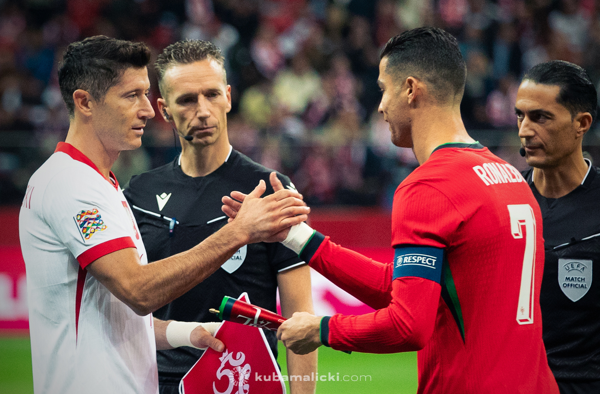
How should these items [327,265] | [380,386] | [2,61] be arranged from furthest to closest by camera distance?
[2,61] → [380,386] → [327,265]

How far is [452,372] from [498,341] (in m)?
0.22

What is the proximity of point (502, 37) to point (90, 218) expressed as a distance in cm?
1874

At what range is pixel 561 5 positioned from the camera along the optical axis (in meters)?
23.5

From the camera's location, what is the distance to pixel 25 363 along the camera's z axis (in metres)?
14.1

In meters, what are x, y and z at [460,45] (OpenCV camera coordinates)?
(2.83, -2.67, 22.05)

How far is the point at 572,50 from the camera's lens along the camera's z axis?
880 inches

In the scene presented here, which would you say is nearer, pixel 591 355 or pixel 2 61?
pixel 591 355

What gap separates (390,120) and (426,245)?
967mm

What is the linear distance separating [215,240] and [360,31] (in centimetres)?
1764

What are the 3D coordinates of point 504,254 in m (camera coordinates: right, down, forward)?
(0.75, 0.21, 4.55)

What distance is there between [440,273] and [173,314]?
2368 mm

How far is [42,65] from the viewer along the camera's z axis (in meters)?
21.3

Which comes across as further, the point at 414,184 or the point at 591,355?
the point at 591,355

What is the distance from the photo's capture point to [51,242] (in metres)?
4.89

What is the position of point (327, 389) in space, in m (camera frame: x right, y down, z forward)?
(0.28, 1.93, 12.54)

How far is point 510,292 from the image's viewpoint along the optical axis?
457 cm

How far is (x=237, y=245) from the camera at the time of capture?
525cm

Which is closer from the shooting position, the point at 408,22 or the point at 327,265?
the point at 327,265

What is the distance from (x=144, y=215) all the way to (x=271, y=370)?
4.16 ft

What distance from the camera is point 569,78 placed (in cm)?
650

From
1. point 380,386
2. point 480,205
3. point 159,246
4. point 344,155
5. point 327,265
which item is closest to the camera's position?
point 480,205

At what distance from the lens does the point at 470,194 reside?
179 inches
